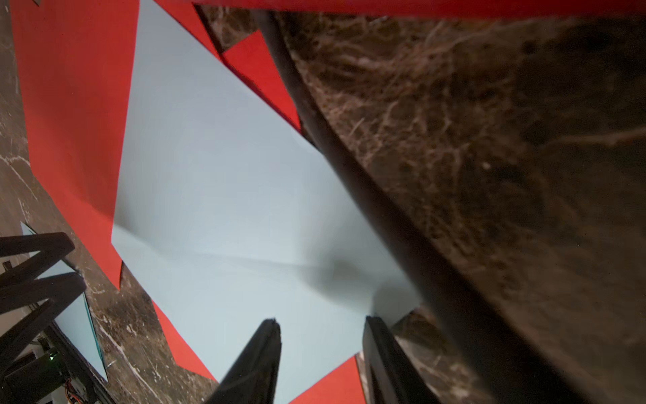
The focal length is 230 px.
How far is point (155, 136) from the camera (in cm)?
13.8
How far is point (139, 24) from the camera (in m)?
0.122
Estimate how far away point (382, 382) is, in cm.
7.1
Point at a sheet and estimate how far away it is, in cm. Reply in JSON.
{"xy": [245, 240], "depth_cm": 12.4}
